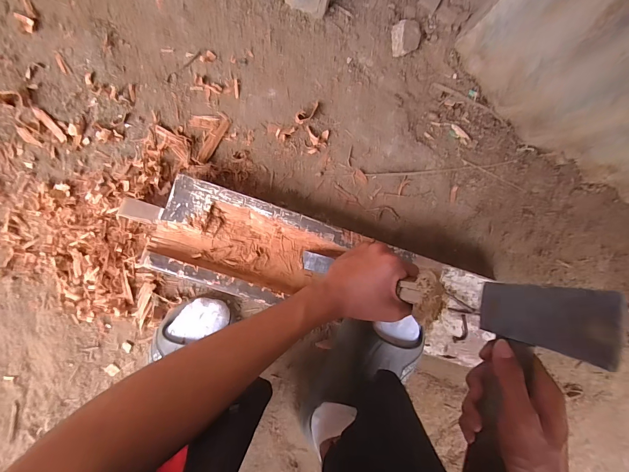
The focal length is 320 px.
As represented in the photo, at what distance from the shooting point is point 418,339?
446 mm

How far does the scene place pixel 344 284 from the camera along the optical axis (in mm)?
386

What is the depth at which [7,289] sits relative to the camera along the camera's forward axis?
0.457 meters

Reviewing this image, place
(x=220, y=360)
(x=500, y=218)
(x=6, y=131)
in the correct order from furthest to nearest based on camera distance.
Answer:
(x=500, y=218) → (x=6, y=131) → (x=220, y=360)

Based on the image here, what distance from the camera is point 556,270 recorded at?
573mm

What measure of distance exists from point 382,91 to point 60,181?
50.3cm

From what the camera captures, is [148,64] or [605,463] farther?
[605,463]

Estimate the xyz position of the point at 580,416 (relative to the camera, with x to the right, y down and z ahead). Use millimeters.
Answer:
(477, 324, 580)

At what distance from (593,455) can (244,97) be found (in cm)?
86.0

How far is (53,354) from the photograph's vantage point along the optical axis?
46.5 centimetres

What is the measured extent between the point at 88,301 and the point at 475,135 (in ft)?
2.209

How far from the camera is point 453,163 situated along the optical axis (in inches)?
21.81

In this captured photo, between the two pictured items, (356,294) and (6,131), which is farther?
(6,131)

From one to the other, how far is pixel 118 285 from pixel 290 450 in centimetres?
37.2

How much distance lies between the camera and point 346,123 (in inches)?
20.42

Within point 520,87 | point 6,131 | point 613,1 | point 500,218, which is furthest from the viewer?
point 500,218

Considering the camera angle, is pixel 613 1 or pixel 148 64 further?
pixel 148 64

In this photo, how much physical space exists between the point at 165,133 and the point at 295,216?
23.3cm

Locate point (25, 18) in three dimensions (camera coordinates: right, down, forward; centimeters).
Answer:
(-39.6, -29.8, 44.3)

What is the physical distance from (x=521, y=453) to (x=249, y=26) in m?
0.614

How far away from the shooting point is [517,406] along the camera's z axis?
28.2 centimetres

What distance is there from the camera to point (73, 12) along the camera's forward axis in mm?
456

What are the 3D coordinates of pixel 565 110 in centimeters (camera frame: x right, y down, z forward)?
(36.3, -18.2, 46.8)
